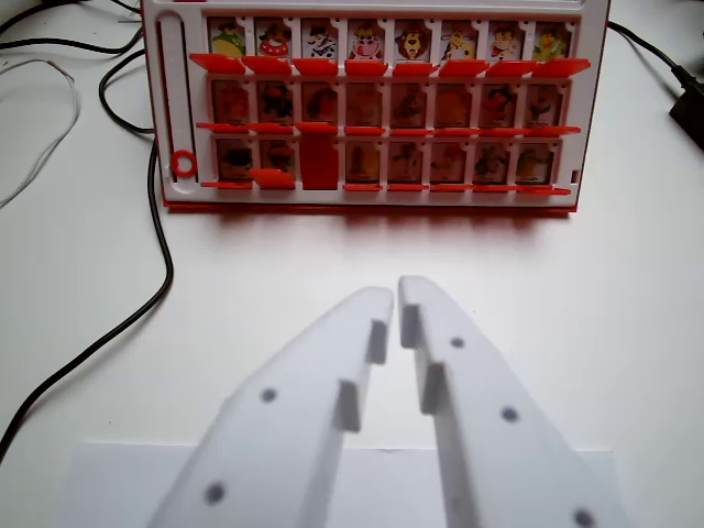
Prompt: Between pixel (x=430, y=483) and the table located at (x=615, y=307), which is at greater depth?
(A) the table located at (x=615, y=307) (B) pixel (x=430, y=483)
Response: A

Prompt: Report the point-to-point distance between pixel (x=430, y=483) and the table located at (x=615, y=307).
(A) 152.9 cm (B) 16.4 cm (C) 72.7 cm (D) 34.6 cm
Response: B

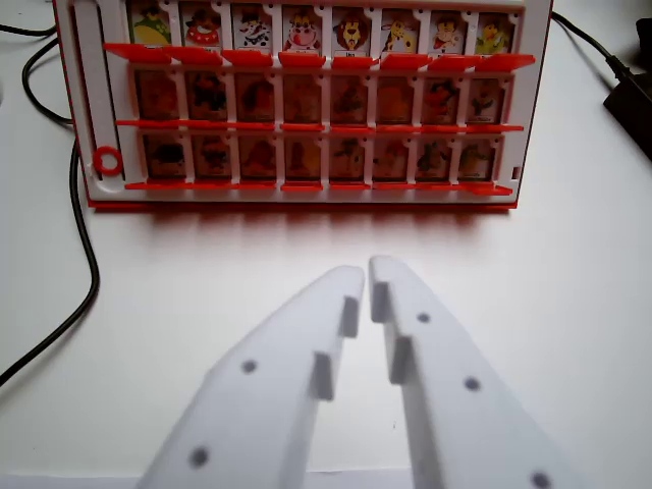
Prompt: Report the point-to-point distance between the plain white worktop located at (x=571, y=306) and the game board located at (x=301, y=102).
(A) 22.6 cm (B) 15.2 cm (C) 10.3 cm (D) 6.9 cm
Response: A

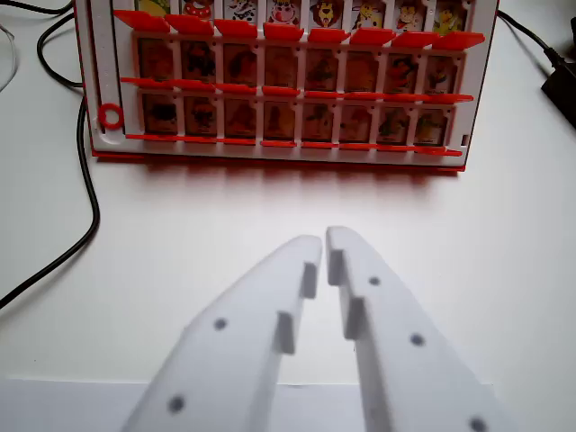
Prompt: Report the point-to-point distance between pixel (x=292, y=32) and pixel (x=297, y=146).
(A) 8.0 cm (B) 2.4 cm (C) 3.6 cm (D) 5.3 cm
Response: A

